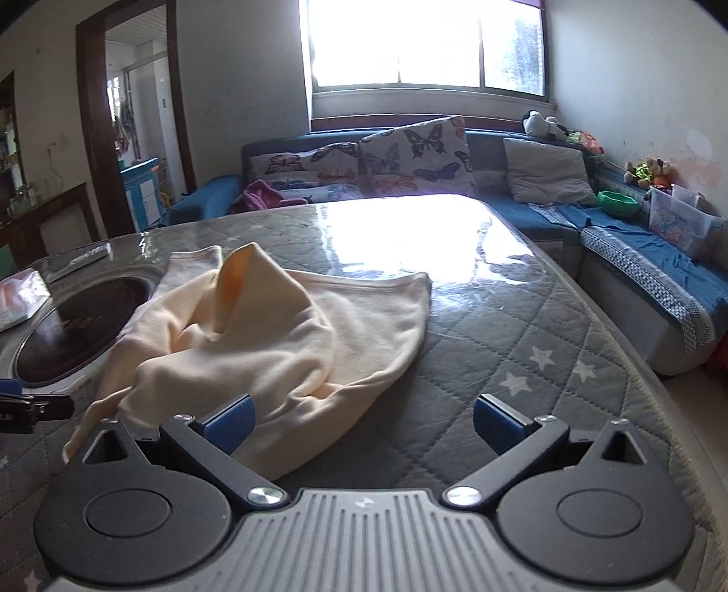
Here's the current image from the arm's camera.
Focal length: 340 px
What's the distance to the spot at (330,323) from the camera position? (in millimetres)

268 millimetres.

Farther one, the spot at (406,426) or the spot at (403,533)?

The spot at (406,426).

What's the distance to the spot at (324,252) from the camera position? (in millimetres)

402 millimetres.

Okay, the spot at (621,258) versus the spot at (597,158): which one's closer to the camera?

The spot at (621,258).

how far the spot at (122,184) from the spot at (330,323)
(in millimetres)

2676 millimetres.

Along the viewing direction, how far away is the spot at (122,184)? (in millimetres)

1948 millimetres.

